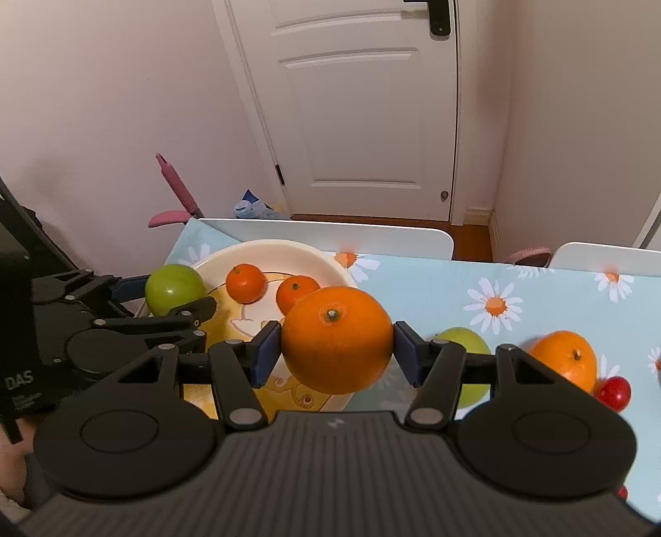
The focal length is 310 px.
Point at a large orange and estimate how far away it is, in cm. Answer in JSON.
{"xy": [336, 340], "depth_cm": 11.8}
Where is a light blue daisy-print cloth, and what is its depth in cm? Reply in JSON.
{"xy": [506, 302], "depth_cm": 23.5}
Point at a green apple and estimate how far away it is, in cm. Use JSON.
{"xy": [173, 286], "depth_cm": 20.6}
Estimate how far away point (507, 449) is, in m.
0.042
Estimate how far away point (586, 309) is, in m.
0.210
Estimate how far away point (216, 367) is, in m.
0.078
